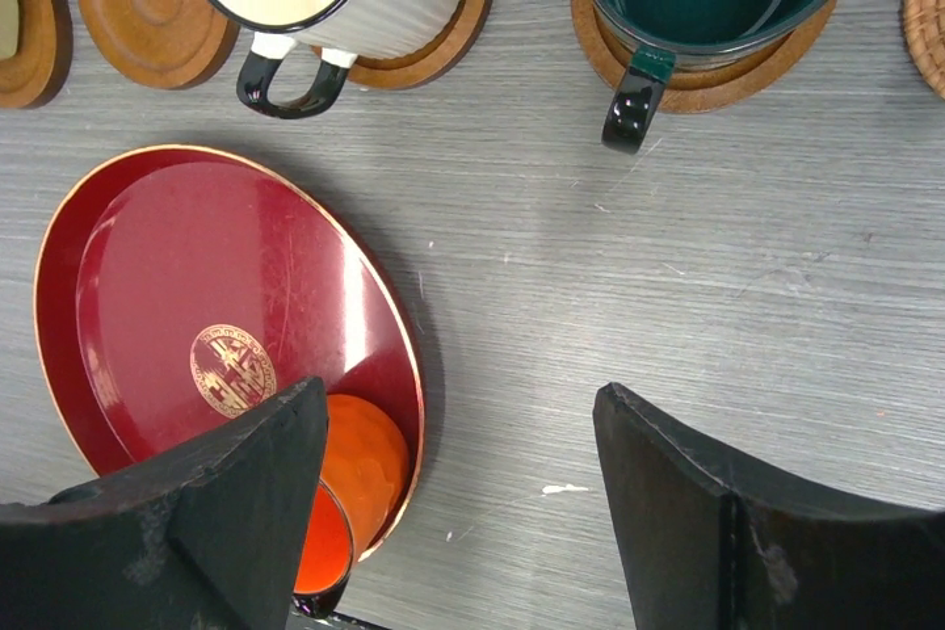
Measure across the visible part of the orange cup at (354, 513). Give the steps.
Physical size: about 9.8 cm
Edge pixels: (343, 580), (374, 406)
Size in pixels = sqrt((374 - 343)^2 + (580 - 406)^2) = 177 px
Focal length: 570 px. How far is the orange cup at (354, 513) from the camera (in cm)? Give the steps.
Distance = focal length * physical size / size in pixels = 570 * 9.8 / 177 = 31.6 cm
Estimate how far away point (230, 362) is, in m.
0.387
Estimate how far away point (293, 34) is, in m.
0.206
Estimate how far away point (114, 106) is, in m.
0.361
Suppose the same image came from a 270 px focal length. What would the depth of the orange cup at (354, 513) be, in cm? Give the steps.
Distance = focal length * physical size / size in pixels = 270 * 9.8 / 177 = 14.9 cm
